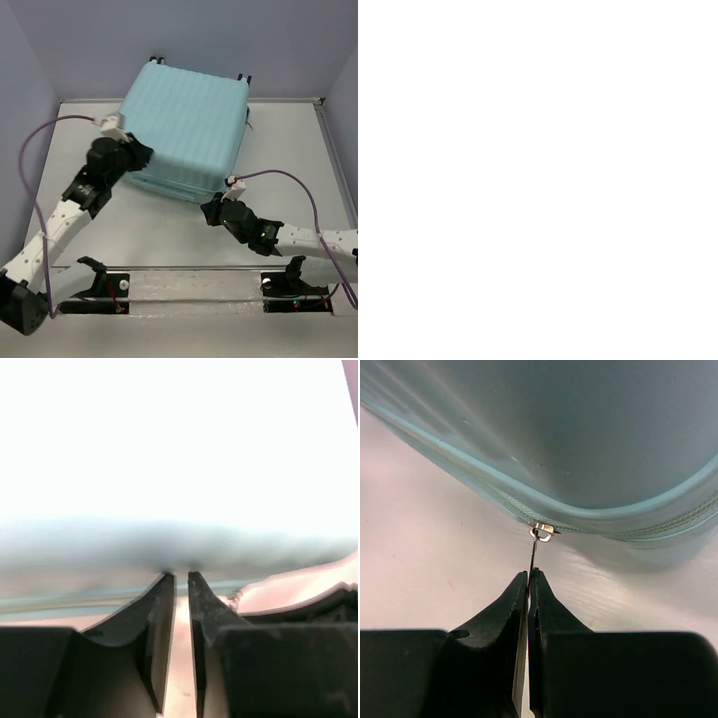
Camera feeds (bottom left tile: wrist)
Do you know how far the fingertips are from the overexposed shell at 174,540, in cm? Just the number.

3.0

